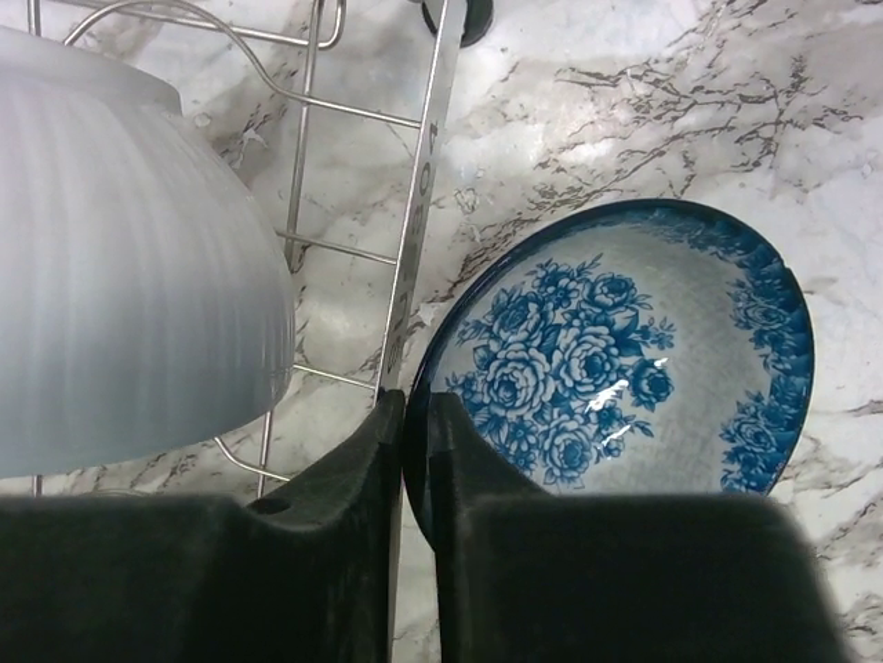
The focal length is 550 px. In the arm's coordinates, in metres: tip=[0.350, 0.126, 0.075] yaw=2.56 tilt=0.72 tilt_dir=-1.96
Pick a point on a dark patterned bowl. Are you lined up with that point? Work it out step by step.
Dark patterned bowl: pixel (629, 352)
Spot straight below the gripper: (448, 354)
Gap right in the image ≈ 0.061 m
Gap up in the image ≈ 0.010 m
Image right, in the arm's axes = (cos(yaw), sin(yaw)) = (cos(2.56), sin(2.56)) = (-0.836, 0.549)
Image up, in the arm's axes = (-sin(yaw), cos(yaw)) = (-0.549, -0.836)
Move = gap right * image right + gap up * image up = 0.061 * (-0.836, 0.549) + 0.010 * (-0.549, -0.836) = (-0.056, 0.025) m
Goal = tip + move = (0.350, 0.126) + (-0.056, 0.025) = (0.294, 0.151) m
Distance to move = sqrt((-0.056)^2 + 0.025^2) = 0.061 m
Lined up (within 0.02 m)? 0.061 >= 0.02, so no
